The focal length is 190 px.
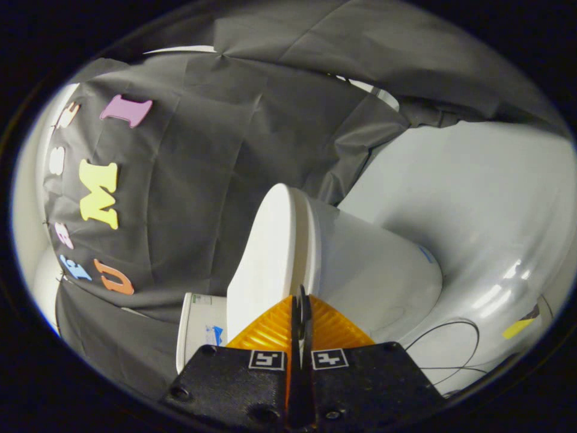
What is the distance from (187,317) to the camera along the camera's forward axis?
1.464ft

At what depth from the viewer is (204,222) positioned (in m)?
0.926

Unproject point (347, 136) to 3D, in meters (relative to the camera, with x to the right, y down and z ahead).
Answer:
(0.258, -0.414, 0.777)

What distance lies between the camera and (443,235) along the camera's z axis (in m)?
0.349

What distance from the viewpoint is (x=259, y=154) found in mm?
844

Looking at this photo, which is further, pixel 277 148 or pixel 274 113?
pixel 277 148

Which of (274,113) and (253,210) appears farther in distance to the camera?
(253,210)

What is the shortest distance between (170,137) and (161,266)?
0.822m

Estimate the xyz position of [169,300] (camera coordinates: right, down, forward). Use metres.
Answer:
(-0.854, 0.672, 1.045)

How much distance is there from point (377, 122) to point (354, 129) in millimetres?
116

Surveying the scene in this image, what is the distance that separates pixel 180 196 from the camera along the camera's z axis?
831mm

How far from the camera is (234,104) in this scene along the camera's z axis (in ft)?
2.182

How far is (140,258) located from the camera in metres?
0.883

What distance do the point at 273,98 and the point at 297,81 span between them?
13.2cm

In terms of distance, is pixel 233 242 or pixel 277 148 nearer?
pixel 277 148

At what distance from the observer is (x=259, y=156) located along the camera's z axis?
0.852 m

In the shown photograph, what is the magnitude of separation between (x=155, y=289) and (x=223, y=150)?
1.103 m

